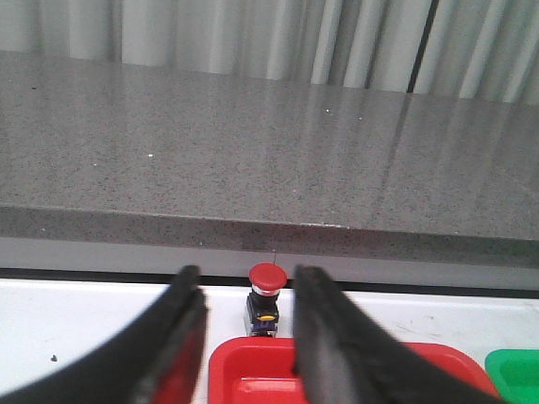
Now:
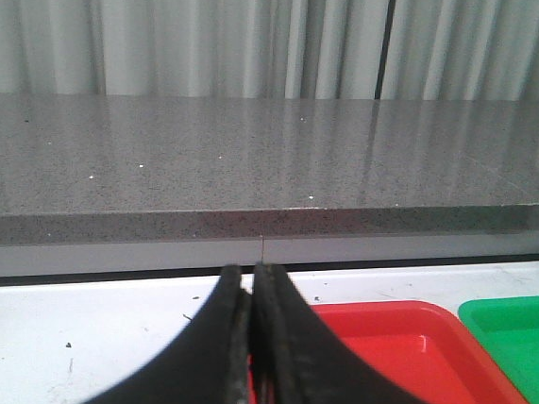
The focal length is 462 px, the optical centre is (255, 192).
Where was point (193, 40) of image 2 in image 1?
[218, 11]
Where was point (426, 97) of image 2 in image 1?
[462, 95]
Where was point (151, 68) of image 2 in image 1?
[171, 38]
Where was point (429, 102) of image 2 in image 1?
[465, 101]
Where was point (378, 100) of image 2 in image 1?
[410, 94]
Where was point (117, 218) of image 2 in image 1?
[119, 218]
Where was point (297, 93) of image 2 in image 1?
[325, 79]
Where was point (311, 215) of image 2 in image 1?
[332, 233]
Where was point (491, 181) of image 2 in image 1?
[532, 208]
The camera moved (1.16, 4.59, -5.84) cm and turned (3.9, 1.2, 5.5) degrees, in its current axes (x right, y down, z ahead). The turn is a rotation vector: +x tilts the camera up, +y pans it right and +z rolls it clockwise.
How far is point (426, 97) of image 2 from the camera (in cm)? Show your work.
Match in image 1: (462, 95)
Lens distortion: small
Corrected for the turn = (462, 95) rotated by (-3.9, -1.2, -5.5) degrees = (439, 110)
Parallax in x = 439 − 426 = 13 px
Pixels from centre = 439 − 255 = 184 px
Depth = (focal length × move right − pixels from centre × move ahead) / parallax = (462 × 1.16 − 184 × (-5.84)) / 13 = (535.92 − (-1074.56)) / 13 = 1610.48 / 13 = 123.9 cm
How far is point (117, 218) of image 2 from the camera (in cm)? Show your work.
Match in image 1: (119, 218)
Lens distortion: small
Corrected for the turn = (119, 218) rotated by (-3.9, -1.2, -5.5) degrees = (112, 264)
Parallax in y = 264 − 218 = 46 px
Pixels from centre = 264 − 192 = 72 px
Depth = (focal length × move down − pixels from centre × move ahead) / parallax = (462 × 4.59 − 72 × (-5.84)) / 46 = (2120.58 − (-420.48)) / 46 = 2541.06 / 46 = 55.2 cm
